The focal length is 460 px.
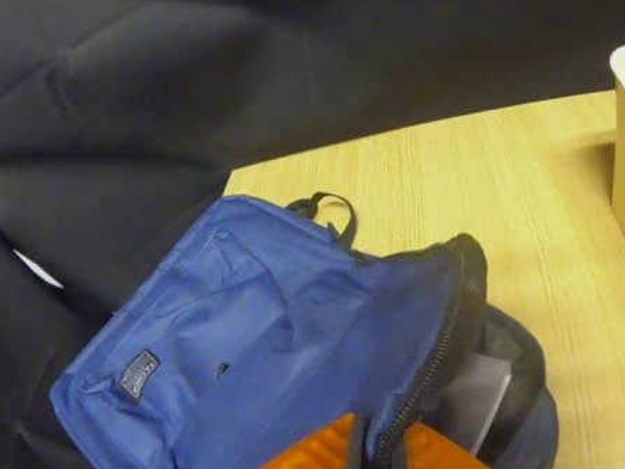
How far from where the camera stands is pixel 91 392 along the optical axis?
0.985 feet

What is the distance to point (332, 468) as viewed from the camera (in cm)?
10.4

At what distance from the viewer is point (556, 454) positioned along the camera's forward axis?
0.885ft

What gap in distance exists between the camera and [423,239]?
0.475 meters

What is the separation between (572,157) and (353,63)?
293 mm

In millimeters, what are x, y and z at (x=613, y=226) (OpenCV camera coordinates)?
(305, -10, 385)

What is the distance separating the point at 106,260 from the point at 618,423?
30.09 inches

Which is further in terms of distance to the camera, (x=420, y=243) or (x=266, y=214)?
(x=420, y=243)

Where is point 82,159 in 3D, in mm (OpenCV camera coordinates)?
(-346, -126, 600)

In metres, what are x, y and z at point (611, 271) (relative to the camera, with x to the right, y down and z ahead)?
(0.280, 0.040, 0.355)

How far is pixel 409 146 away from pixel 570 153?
215 mm

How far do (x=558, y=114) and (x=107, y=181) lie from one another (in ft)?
2.162

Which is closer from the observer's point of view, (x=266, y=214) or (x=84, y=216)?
(x=266, y=214)

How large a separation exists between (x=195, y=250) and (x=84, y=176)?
13.86 inches

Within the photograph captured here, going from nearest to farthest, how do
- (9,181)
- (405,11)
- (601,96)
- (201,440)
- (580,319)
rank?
(201,440), (580,319), (405,11), (601,96), (9,181)

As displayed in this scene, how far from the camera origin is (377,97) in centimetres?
54.9

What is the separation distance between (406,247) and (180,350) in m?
0.271

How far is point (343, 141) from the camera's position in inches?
24.59

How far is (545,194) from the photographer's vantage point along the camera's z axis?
44.7 cm

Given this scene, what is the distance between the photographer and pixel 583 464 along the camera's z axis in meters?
0.255

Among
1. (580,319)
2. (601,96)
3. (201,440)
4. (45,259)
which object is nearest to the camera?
(201,440)

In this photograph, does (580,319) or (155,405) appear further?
(580,319)

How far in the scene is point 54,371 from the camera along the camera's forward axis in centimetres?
62.8
